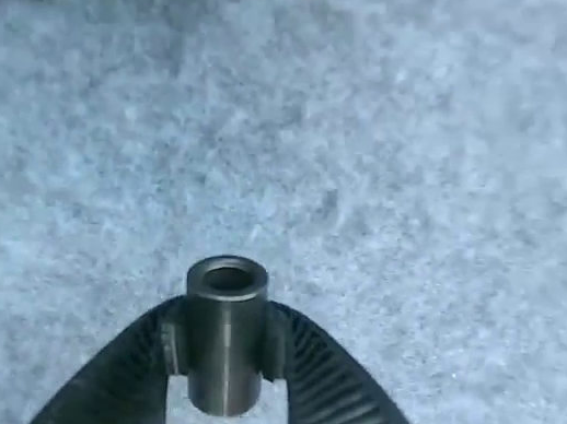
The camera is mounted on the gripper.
The range from the camera to the point at column 48, row 154 is 15.0 centimeters.
Measured in 3D, the distance from the dark sleeve at column 226, row 324 to the point at column 217, row 184 is 5.7 centimeters.
Relative to the camera, the point at column 249, row 150 sits at a depth of 15.1 centimeters.
The camera depth at the dark sleeve at column 226, row 324 is 10.8 centimeters.
The distance from the camera to the point at column 199, row 369 is 11.5 centimeters.
